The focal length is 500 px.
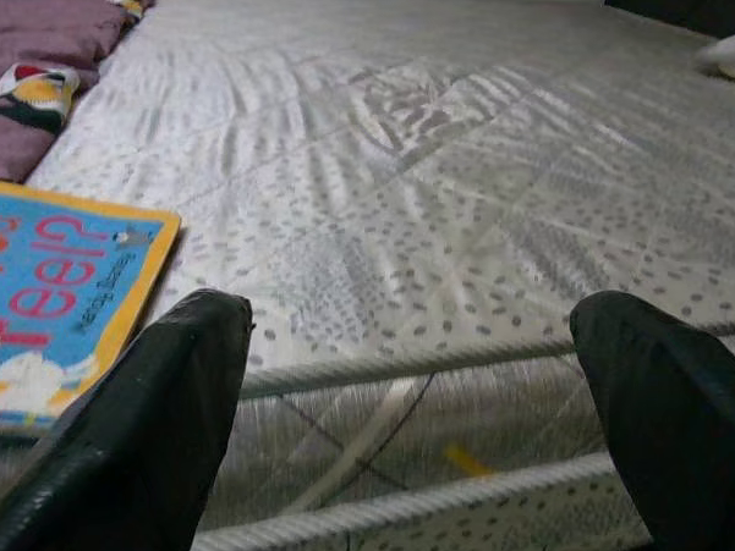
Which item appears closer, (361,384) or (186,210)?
(361,384)

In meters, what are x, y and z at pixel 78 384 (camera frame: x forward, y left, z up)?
(0.220, 0.127, -0.048)

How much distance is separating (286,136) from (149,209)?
0.587 ft

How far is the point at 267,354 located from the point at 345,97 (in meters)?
0.413

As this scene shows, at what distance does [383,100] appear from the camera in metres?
0.579

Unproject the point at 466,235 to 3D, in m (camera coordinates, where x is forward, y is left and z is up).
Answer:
(0.348, -0.069, 0.028)

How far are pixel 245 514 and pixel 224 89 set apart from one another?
1.573ft

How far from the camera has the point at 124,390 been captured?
62 millimetres

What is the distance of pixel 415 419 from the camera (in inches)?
9.48

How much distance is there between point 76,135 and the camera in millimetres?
440

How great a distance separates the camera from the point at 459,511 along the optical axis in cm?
26.4

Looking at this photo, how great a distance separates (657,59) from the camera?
3.009ft

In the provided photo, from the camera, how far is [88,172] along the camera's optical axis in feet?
1.268

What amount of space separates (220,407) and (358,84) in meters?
0.596

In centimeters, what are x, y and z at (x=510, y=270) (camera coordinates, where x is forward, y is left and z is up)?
(31.7, -9.1, 0.3)

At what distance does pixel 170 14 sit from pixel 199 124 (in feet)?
1.789

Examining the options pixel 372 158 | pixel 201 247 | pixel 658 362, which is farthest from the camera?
pixel 372 158

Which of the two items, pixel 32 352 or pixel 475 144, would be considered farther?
pixel 475 144

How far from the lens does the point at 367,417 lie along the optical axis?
0.236 meters

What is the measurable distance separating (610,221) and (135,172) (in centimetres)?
37.0

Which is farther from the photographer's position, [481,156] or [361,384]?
[481,156]

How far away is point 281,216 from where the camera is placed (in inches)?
13.85

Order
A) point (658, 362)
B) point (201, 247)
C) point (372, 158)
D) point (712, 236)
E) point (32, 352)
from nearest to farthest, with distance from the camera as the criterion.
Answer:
point (658, 362), point (32, 352), point (201, 247), point (712, 236), point (372, 158)
